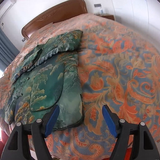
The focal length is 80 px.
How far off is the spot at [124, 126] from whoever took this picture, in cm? 5.7 cm.
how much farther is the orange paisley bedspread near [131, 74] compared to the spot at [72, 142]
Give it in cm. 5.8 cm.
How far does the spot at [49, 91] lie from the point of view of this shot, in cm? 19.1 cm.
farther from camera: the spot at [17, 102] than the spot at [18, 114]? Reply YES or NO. YES.
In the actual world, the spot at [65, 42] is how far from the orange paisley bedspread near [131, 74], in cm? 28.2 cm.
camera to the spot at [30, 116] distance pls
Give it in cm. 16.6 cm.
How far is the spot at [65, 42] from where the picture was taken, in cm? 30.3 cm.
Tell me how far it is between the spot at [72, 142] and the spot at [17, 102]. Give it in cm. 27.3 cm.
